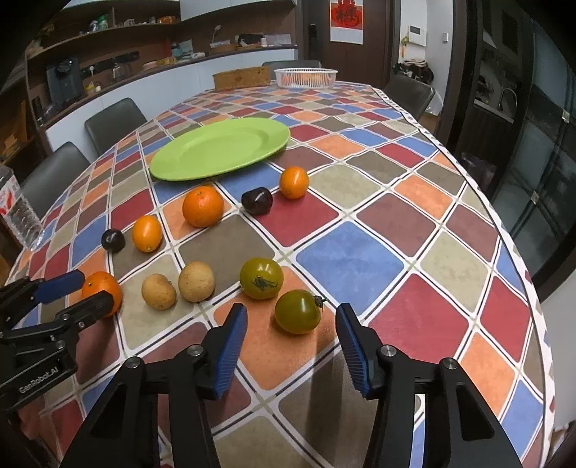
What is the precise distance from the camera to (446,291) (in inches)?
5.89

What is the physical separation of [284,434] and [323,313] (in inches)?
3.36

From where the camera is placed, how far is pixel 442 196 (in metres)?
0.231

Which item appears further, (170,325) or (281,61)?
(281,61)

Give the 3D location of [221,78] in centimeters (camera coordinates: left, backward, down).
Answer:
(31.9, -76.2, -78.0)

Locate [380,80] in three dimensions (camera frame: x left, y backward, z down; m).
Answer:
(-0.956, -1.744, -1.801)

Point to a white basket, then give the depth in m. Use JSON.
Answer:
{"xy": [306, 77], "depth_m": 0.675}

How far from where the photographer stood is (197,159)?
0.297m

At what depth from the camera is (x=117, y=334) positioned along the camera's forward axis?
13.0 centimetres

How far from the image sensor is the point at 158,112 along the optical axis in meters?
1.146

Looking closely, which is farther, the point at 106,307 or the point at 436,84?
the point at 436,84

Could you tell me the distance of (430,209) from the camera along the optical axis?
215mm

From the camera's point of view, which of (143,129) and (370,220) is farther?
(143,129)

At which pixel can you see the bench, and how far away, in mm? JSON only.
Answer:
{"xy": [360, 252], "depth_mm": 179}

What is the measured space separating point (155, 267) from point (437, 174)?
37.7 cm

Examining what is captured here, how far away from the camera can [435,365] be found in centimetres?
6.6

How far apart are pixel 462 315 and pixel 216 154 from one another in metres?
0.360

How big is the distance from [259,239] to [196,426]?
0.523 ft

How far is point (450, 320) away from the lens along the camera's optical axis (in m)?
0.133

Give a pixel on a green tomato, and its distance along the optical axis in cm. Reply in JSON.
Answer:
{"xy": [297, 311], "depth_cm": 12.6}
